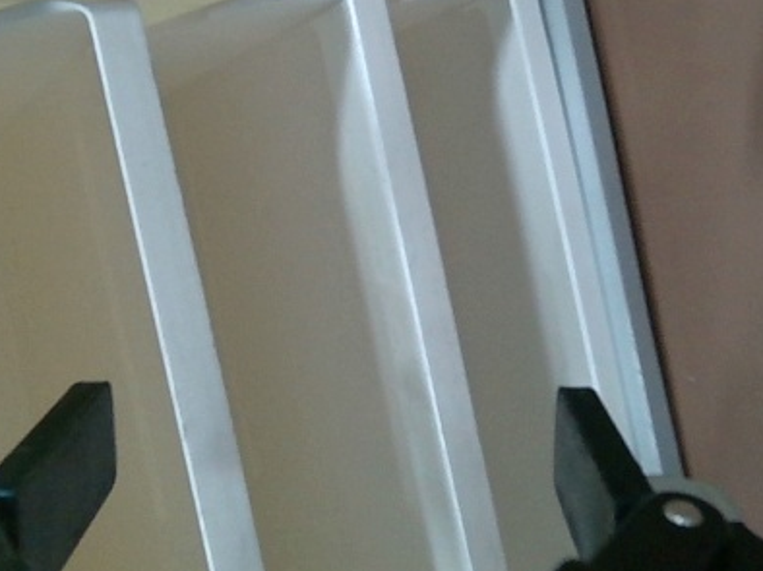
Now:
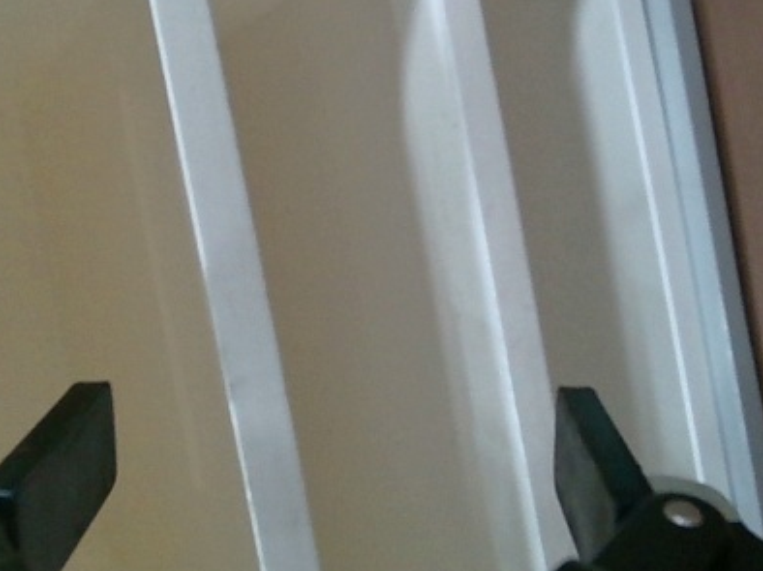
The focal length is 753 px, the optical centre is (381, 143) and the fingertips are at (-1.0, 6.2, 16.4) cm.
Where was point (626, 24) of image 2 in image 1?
[537, 78]
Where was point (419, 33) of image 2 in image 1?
[348, 95]
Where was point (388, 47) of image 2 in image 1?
[322, 107]
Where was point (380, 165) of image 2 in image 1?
[319, 212]
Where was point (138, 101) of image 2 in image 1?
[94, 168]
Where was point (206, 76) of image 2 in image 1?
[155, 151]
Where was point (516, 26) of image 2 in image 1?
[443, 77]
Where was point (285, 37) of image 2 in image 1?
[230, 93]
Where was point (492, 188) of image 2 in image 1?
[416, 239]
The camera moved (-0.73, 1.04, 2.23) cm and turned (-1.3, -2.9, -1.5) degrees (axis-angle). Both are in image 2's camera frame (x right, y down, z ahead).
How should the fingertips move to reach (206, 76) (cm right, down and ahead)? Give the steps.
In image 1: (155, 151)
Lens distortion: small
With the camera's turn undone = (155, 151) rotated by (1.3, 2.9, 1.5) degrees = (196, 129)
Disparity in y = 129 - 76 = 53 px
Pixels from centre = 129 - 143 = -14 px
Depth = (focal length * move down - pixels from centre * move ahead) / disparity = (753 * 1.04 - (-14) * 2.23) / 53 = (783.12 - (-31.22)) / 53 = 814.34 / 53 = 15.4 cm
Right of the camera = (x - centre x) * depth / focal length = (206 - 381) * 15.4 / 753 = -3.6 cm
Down from the camera = (y - centre y) * depth / focal length = (76 - 143) * 15.4 / 753 = -1.4 cm
Offset = (right, down, depth) - fingertips = (-3.6, -1.4, 15.4) - (-1.0, 6.2, 16.4) = (-2.6, -7.6, -1.0) cm
Is that point where the fingertips would close? no
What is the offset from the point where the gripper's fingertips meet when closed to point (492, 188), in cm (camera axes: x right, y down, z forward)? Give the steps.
In image 1: (416, 239)
Lens distortion: small
With the camera's turn undone = (416, 239) rotated by (1.3, 2.9, 1.5) degrees = (452, 223)
Disparity in x = 452 - 492 = -40 px
Pixels from centre = 452 - 381 = 71 px
Depth = (focal length * move right - pixels from centre * move ahead) / disparity = (753 * (-0.73) - 71 * 2.23) / (-40) = (-549.69 - 158.33) / (-40) = -708.02 / (-40) = 17.7 cm
Right of the camera = (x - centre x) * depth / focal length = (492 - 381) * 17.7 / 753 = 2.6 cm
Down from the camera = (y - centre y) * depth / focal length = (188 - 143) * 17.7 / 753 = 1.1 cm
Offset = (right, down, depth) - fingertips = (2.6, 1.1, 17.7) - (-1.0, 6.2, 16.4) = (3.6, -5.1, 1.3) cm
Is that point where the fingertips would close? no
